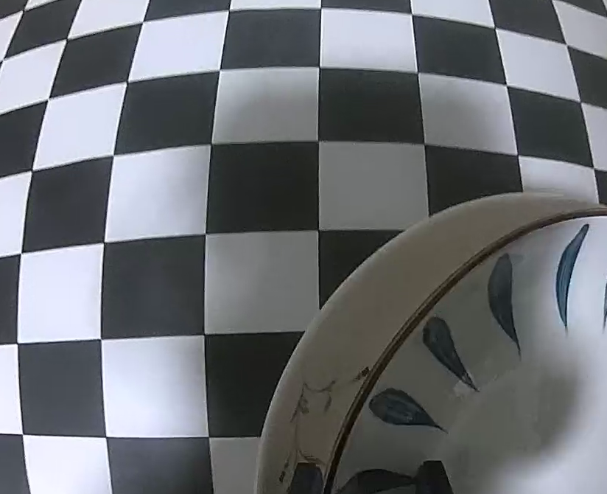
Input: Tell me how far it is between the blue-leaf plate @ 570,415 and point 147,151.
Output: 19.9 centimetres
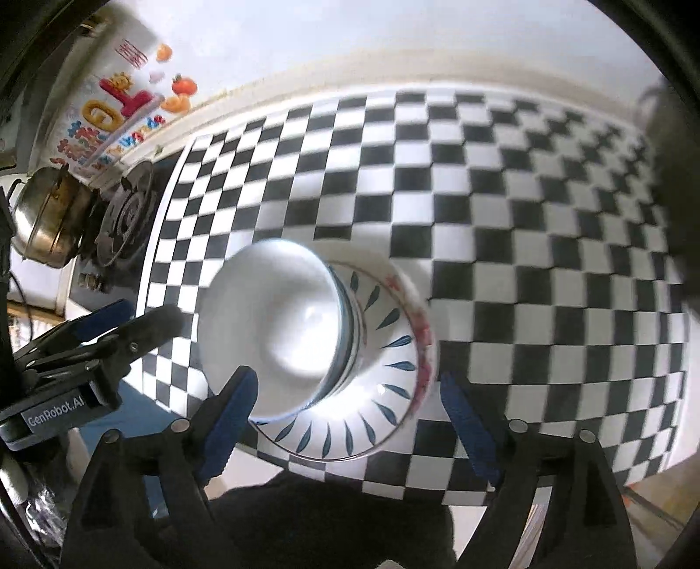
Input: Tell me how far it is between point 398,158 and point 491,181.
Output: 11.4 centimetres
